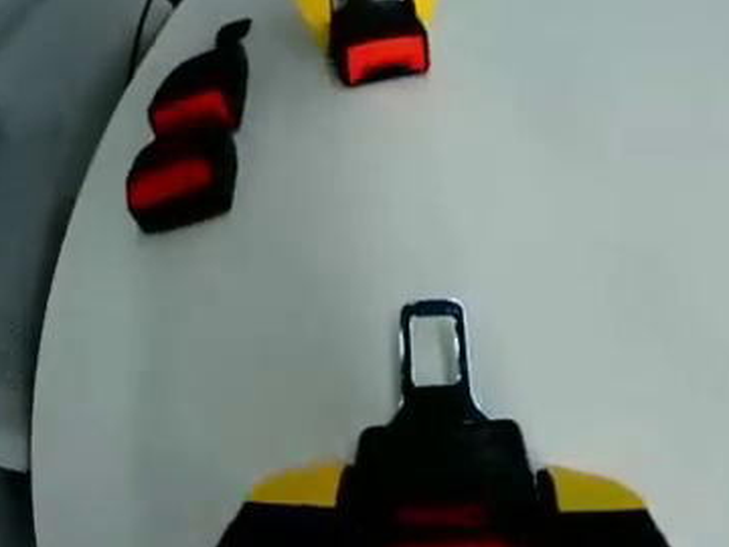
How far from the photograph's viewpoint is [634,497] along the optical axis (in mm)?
75

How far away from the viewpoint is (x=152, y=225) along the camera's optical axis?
18.1 centimetres

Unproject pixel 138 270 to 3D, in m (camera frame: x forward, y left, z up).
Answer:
(0.185, 0.109, 0.002)

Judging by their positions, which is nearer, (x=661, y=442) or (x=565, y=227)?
(x=661, y=442)

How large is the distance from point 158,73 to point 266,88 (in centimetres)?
11.9

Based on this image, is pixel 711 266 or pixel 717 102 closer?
pixel 711 266

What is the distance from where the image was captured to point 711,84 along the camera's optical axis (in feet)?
0.673

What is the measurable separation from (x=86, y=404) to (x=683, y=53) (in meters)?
0.429

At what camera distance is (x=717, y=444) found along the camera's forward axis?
0.353 feet

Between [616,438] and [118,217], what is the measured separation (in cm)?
25.2

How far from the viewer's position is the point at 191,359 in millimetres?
158

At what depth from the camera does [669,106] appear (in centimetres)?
19.5

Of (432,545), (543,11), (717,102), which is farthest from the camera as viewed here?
(543,11)

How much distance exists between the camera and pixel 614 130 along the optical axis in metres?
0.188

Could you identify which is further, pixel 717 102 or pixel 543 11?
pixel 543 11

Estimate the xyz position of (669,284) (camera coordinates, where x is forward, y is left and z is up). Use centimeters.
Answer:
(14.2, -12.3, -0.4)

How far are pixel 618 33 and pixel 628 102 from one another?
0.312 feet

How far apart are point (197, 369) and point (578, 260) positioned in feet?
0.511

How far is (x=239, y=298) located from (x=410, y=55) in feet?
0.502

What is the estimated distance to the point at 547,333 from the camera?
0.466 feet

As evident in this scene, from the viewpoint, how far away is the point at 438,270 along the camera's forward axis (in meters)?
0.161

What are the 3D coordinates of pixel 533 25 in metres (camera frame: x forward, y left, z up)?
(0.248, -0.112, 0.177)

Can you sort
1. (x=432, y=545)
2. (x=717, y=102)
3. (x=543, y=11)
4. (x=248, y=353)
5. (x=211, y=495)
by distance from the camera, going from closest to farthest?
(x=432, y=545) < (x=211, y=495) < (x=248, y=353) < (x=717, y=102) < (x=543, y=11)
